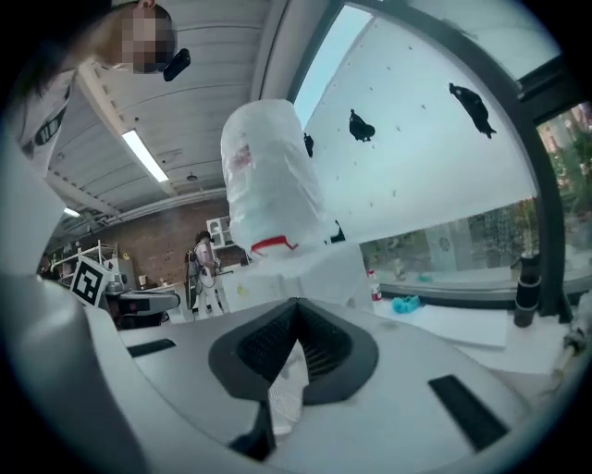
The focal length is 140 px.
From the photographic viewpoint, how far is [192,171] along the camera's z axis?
2.461m

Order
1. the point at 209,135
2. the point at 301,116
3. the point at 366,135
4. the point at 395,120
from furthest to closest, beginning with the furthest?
the point at 209,135 > the point at 301,116 > the point at 366,135 > the point at 395,120

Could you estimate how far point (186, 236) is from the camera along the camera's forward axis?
2.866 meters

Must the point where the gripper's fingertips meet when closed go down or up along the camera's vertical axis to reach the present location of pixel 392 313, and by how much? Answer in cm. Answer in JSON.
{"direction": "down", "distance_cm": 38.9}

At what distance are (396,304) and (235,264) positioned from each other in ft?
10.648

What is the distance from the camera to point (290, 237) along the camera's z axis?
288 millimetres

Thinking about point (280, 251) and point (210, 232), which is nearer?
point (280, 251)

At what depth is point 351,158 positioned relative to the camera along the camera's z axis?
2.870 feet

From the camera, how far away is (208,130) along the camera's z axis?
170.8 centimetres

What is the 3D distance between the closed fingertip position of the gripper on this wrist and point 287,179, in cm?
22.9

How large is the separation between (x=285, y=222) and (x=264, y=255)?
0.308ft

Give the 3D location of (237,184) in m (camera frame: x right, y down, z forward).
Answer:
(-0.139, -0.108, 0.297)

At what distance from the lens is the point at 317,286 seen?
19.0 cm

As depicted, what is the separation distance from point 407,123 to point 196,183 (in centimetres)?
396.8

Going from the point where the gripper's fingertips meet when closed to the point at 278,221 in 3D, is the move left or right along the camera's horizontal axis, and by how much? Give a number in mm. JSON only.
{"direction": "left", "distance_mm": 31}

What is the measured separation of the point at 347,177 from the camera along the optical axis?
95.9 cm

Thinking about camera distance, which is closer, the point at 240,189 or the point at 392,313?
the point at 240,189

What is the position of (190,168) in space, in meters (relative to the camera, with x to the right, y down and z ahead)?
(-2.238, -1.323, 2.320)

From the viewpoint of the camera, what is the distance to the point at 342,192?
3.418ft

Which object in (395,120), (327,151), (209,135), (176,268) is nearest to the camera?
(395,120)

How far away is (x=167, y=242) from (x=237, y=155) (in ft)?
12.625

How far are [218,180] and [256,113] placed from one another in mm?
3627

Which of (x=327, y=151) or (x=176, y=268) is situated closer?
(x=327, y=151)

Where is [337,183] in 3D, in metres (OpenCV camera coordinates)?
(0.315, -0.388, 1.072)

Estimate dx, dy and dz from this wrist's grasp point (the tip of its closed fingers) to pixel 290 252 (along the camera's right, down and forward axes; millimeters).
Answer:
(-8, -9, 192)

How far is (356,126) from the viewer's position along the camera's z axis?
73.7 centimetres

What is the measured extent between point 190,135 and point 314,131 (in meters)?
2.030
